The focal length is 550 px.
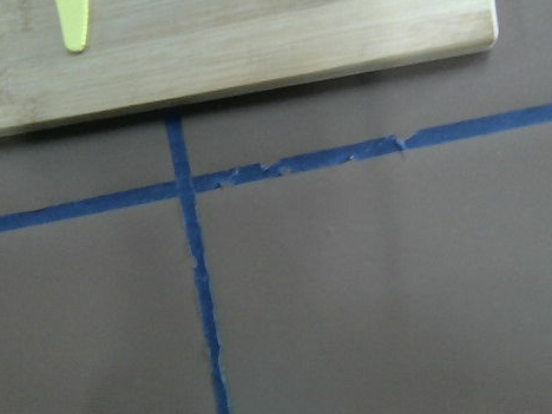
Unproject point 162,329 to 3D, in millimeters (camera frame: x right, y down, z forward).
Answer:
(-68, 74, 333)

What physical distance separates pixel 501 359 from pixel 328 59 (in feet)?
0.632

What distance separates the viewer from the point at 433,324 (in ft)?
1.003

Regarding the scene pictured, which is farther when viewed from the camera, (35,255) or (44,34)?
(35,255)

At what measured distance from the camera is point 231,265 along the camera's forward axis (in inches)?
12.78

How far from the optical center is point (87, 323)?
1.120 feet

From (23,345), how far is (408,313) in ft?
0.781

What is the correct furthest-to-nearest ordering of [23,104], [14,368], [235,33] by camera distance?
[14,368] → [23,104] → [235,33]

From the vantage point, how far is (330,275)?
31.5 cm

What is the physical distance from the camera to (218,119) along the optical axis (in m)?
0.323

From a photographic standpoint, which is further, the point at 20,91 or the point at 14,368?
the point at 14,368

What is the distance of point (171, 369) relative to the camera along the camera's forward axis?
13.11 inches

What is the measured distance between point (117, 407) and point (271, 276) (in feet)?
0.414

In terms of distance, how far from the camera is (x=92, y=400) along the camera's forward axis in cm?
34.3

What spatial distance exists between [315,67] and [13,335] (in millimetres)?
248

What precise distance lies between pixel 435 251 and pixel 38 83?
24.9 centimetres

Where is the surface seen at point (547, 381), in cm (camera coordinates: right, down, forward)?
(15.1, 9.7, 29.5)

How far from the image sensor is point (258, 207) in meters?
0.321

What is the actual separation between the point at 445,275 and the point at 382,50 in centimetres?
13.0

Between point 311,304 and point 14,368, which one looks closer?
point 311,304

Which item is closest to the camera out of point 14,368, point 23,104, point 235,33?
point 235,33

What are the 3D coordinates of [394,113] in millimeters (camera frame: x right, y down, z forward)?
(67, -53, 306)

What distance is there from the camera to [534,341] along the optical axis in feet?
0.971
